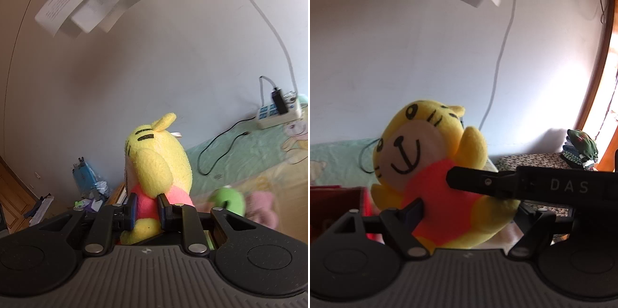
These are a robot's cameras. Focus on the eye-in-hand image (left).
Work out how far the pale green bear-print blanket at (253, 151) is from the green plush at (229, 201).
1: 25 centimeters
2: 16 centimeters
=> 1
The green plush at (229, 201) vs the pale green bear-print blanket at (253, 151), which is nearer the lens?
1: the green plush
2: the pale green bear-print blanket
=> 1
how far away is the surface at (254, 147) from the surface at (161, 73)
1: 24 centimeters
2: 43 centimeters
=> 2
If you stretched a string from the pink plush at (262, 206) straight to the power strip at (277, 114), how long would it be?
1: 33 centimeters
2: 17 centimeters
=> 1
